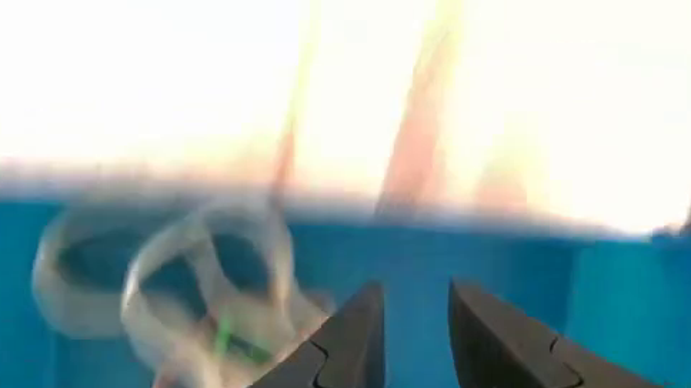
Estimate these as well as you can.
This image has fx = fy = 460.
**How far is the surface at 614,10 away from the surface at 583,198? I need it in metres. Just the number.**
0.095

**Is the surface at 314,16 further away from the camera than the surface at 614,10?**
nope

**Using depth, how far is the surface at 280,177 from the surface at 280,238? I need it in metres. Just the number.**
0.025

